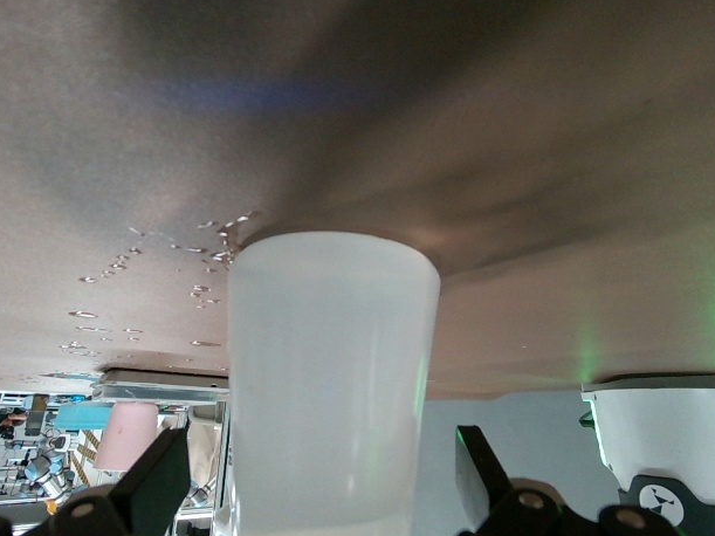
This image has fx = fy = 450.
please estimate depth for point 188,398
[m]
0.605 m

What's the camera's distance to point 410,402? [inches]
5.5 in

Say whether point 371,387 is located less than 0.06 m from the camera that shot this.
no

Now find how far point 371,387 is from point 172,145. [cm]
8.2 cm

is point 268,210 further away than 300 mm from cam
no

